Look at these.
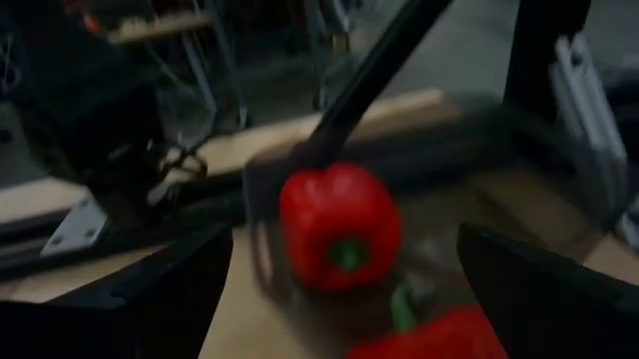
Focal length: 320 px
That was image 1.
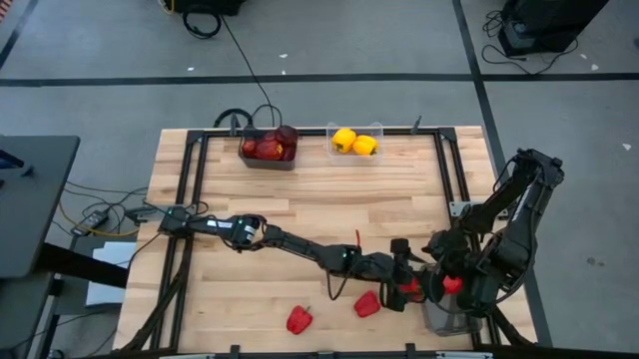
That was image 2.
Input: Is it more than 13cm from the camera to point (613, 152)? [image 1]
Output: Yes.
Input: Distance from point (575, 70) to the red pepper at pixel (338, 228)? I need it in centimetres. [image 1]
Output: Straight-line distance, the red pepper at pixel (338, 228) to point (575, 70): 20.2cm.
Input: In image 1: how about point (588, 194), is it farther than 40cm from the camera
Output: No.
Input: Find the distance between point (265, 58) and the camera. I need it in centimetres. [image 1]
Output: Seen from the camera, point (265, 58) lies at a depth of 277.3cm.
